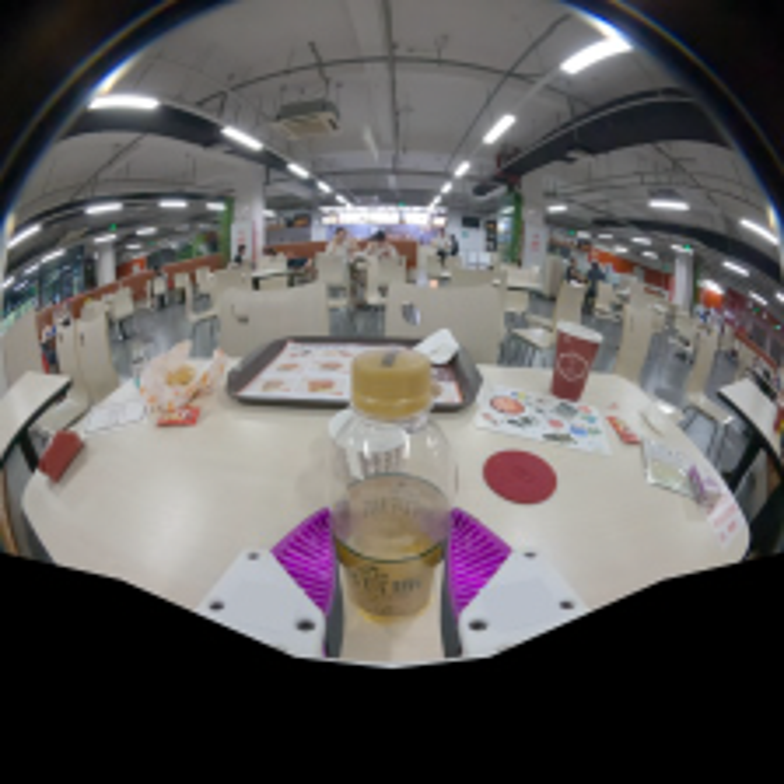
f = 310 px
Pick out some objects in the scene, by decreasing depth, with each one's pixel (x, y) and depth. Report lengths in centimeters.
1. beige chair: [334, 274]; 360.1 cm
2. beige chair: [194, 316]; 230.2 cm
3. beige chair: [460, 278]; 162.8 cm
4. beige chair: [635, 348]; 114.8 cm
5. beige chair: [474, 316]; 84.0 cm
6. beige chair: [246, 320]; 80.0 cm
7. crumpled white napkin: [439, 348]; 58.8 cm
8. colorful printed paper sheet: [316, 372]; 52.3 cm
9. colorful printed paper sheet: [505, 411]; 44.3 cm
10. red paper cup: [575, 344]; 42.5 cm
11. red sauce packet: [617, 425]; 40.0 cm
12. crumpled food wrapper: [155, 393]; 38.0 cm
13. red sauce packet: [180, 418]; 37.2 cm
14. red round coaster: [523, 477]; 31.1 cm

